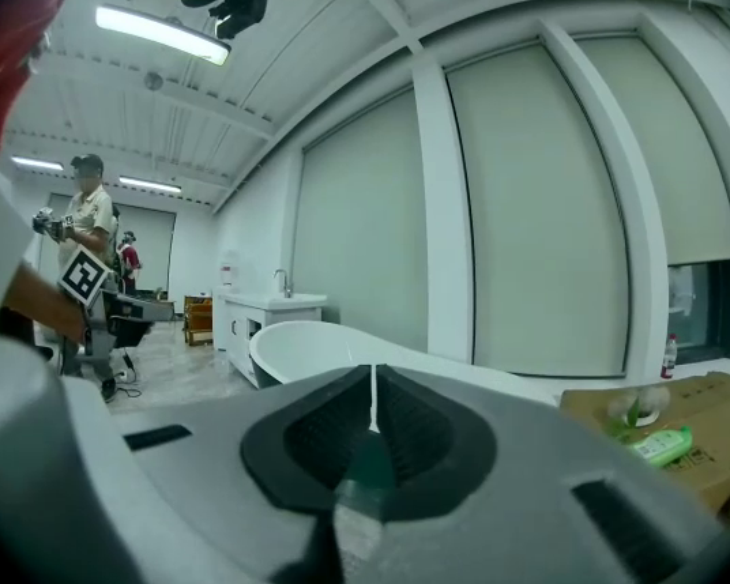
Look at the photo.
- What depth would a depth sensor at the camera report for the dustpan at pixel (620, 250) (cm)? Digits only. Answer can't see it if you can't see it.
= can't see it
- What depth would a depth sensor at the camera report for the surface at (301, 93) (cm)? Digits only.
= 152
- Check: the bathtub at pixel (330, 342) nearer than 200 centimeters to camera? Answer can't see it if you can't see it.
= yes
